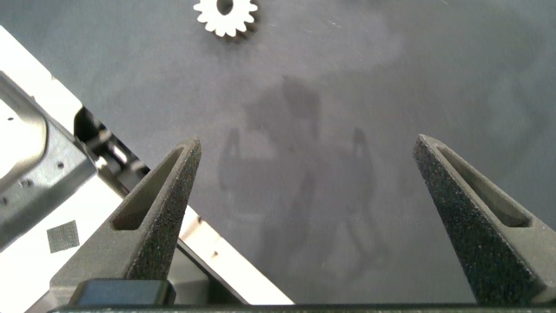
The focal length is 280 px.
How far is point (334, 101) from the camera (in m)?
0.23
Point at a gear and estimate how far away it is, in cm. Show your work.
Position in the image: (224, 24)
Endpoints: (197, 18), (254, 18)
Size in pixels = 254 - 197 = 57 px
Actual size ~ 4.1 cm
Depth = focal length * actual size / size in pixels = 280 * 4.1 / 57 = 20.1 cm
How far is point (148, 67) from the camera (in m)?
0.23
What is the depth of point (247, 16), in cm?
19.9
